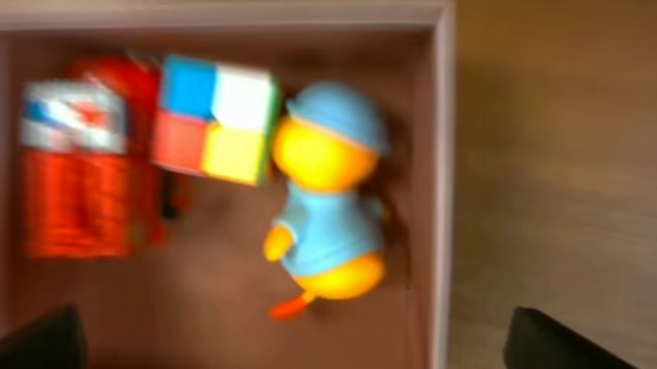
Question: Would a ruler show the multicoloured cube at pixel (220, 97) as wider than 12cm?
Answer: nope

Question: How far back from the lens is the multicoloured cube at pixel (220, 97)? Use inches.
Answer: about 8.9in

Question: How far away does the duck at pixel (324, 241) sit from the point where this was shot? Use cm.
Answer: about 22.7cm

